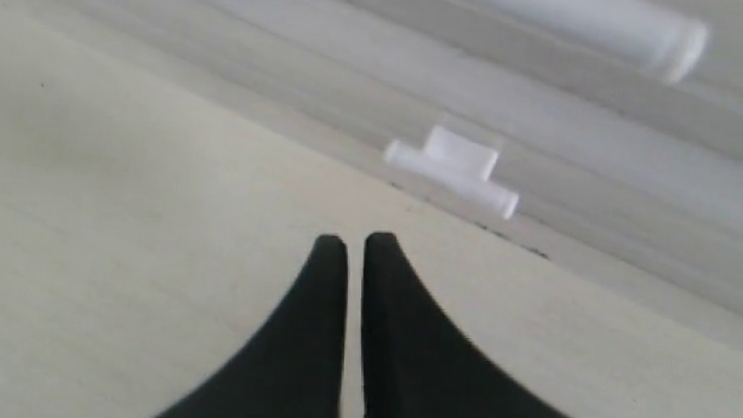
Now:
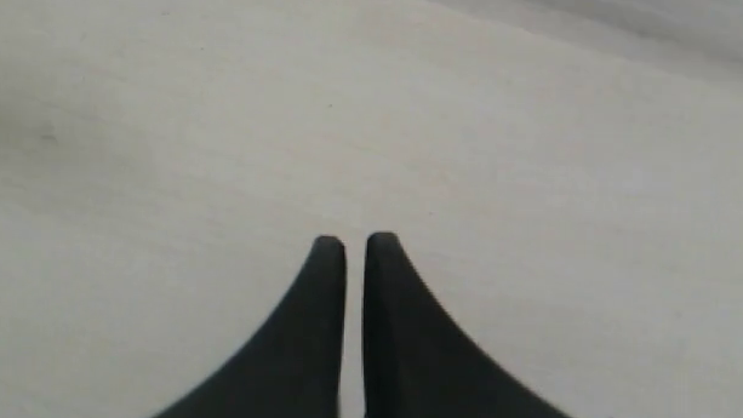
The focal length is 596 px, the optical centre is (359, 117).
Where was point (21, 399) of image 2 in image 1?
out of view
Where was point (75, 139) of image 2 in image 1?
hidden
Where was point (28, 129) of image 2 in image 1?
[163, 388]
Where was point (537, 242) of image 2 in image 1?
out of view
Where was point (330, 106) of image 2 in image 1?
hidden
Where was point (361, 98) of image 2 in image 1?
hidden
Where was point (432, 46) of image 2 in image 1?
[631, 355]
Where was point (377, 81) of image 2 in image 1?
[566, 390]
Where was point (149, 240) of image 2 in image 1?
out of view
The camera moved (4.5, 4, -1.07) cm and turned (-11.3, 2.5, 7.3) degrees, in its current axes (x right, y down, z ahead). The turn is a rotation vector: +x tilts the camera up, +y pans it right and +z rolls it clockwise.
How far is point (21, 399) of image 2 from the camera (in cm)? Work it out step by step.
In image 1: out of view, so can't triangulate
Estimated depth ≈ 15.8 cm
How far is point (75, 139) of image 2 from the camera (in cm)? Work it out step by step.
In image 1: hidden, so can't triangulate
Estimated depth ≈ 16.9 cm
